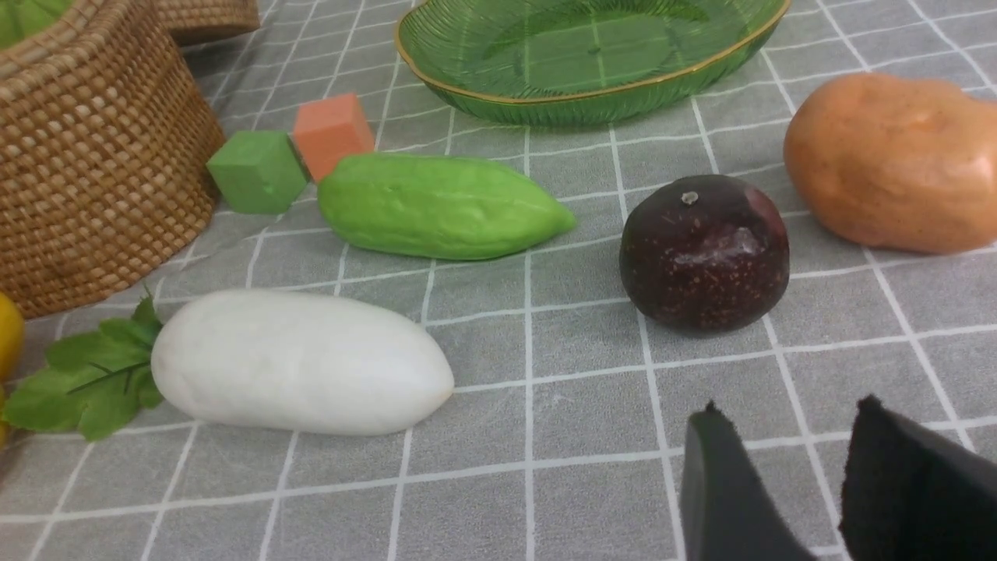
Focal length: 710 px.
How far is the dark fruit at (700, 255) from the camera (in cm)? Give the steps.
Real size ≈ 6.2 cm
Endpoints: (619, 264), (788, 247)
Size in the image = √((788 - 619)² + (264 - 247)²) = 170 px
Distance = focal length · real size / size in the image = 710 · 6.2 / 170 = 25.9 cm
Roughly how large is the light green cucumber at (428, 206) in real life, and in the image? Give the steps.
Real size ≈ 12.6 cm
Endpoints: (318, 198), (574, 217)
Size in the image = √((574 - 318)² + (217 - 198)²) = 257 px
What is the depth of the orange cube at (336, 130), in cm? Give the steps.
Real size ≈ 4.3 cm
Endpoints: (298, 148), (365, 118)
Size in the image = √((365 - 298)² + (148 - 118)²) = 73 px
Distance = focal length · real size / size in the image = 710 · 4.3 / 73 = 41.8 cm
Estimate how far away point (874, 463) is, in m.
0.107
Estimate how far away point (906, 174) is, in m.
0.258
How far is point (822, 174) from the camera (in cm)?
28.1
